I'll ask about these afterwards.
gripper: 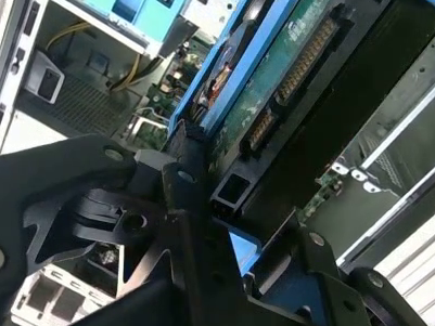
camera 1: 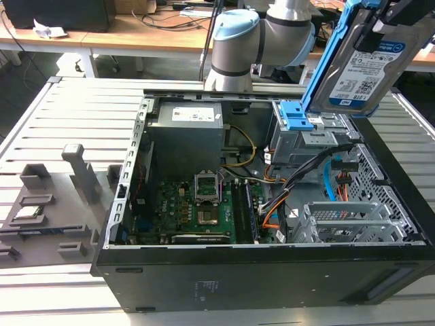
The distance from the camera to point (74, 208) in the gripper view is 102 mm.
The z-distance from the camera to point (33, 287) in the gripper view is 671 mm.
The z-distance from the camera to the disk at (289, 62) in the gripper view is 115 mm.
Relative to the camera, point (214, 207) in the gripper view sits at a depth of 126 mm.
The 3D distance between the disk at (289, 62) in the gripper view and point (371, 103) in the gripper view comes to 23 mm.
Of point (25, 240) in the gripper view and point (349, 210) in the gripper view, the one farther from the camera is point (349, 210) in the gripper view.
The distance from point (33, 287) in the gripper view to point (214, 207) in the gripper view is 648 mm.
